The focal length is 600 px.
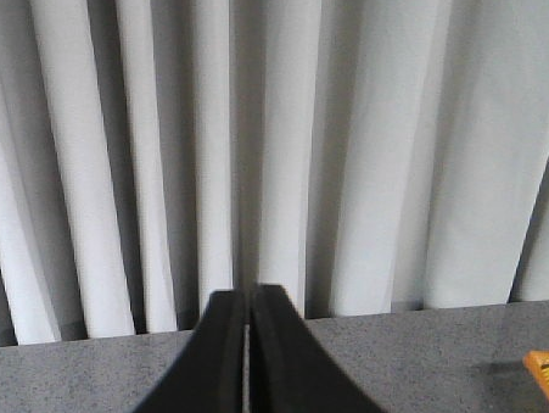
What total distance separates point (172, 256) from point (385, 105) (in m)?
0.320

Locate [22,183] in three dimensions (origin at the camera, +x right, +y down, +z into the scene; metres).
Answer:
(-0.282, -0.026, 0.663)

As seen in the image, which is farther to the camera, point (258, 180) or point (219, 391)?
point (258, 180)

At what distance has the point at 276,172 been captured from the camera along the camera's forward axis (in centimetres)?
69.5

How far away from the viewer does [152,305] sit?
2.572ft

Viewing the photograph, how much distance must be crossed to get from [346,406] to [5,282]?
0.742m

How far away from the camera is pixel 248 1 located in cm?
60.0

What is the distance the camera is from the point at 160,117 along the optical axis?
64.8 centimetres

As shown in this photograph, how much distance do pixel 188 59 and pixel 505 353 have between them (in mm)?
546

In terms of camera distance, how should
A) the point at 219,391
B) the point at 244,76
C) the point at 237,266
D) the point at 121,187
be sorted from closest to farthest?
the point at 219,391
the point at 244,76
the point at 121,187
the point at 237,266

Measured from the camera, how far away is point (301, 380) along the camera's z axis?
8.0cm

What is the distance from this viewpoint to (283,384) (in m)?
0.079

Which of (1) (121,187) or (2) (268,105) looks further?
(1) (121,187)

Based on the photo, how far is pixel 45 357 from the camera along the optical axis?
765 millimetres

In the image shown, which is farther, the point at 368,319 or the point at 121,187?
the point at 368,319

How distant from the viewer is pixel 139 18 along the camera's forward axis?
576mm

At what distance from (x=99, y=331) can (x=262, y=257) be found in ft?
0.785

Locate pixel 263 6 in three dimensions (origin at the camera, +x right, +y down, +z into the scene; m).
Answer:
(-0.011, -0.202, 0.596)

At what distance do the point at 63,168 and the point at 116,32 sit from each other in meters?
0.165

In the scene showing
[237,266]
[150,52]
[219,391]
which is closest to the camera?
[219,391]

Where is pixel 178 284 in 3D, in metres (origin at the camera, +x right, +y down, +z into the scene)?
(-0.126, 0.102, 0.784)

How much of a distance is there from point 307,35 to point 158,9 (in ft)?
0.502

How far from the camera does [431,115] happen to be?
703mm
